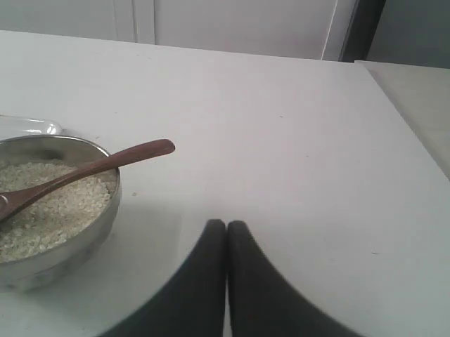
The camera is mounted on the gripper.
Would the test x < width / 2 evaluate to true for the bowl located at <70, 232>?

Yes

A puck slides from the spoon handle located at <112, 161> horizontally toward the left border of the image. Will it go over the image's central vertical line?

No

